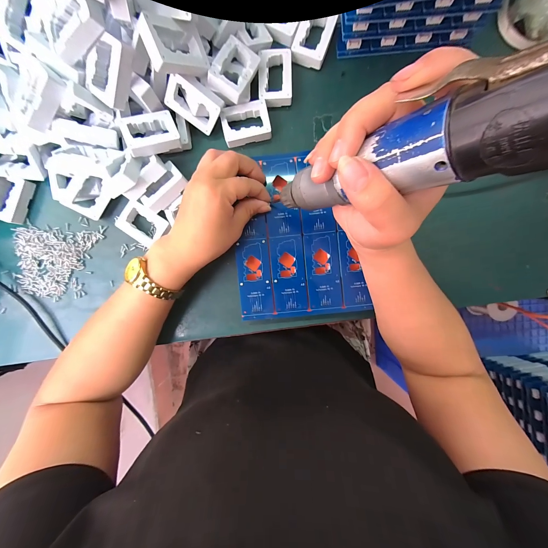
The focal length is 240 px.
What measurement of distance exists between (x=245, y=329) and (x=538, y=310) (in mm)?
768

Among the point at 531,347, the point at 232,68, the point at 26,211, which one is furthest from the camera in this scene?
the point at 531,347

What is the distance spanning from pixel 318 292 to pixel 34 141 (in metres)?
0.369

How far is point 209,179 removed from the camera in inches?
8.51

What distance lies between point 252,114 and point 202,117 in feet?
0.191

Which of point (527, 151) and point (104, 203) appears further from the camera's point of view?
point (104, 203)

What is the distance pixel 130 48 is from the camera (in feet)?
0.728

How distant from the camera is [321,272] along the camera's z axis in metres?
0.279

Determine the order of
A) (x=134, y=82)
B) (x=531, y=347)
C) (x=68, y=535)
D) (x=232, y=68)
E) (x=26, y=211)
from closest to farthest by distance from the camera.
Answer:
(x=68, y=535), (x=134, y=82), (x=232, y=68), (x=26, y=211), (x=531, y=347)

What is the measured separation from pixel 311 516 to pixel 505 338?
2.448 feet

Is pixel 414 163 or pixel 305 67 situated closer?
pixel 414 163

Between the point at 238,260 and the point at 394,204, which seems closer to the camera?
the point at 394,204

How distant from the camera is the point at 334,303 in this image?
0.916ft

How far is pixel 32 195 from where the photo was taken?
0.300m

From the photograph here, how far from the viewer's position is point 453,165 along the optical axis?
0.341ft

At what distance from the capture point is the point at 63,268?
11.97 inches

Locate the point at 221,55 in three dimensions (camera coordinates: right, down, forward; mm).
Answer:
(-56, -230, 252)

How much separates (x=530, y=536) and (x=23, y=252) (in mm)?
536

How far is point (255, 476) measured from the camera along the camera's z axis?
0.145m

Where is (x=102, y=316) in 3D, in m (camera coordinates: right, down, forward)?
(-0.183, 0.046, 0.253)

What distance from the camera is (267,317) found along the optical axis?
28.3 centimetres

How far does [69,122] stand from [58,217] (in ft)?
0.390

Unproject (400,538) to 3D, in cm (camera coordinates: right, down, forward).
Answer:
(6.7, 14.1, 12.6)
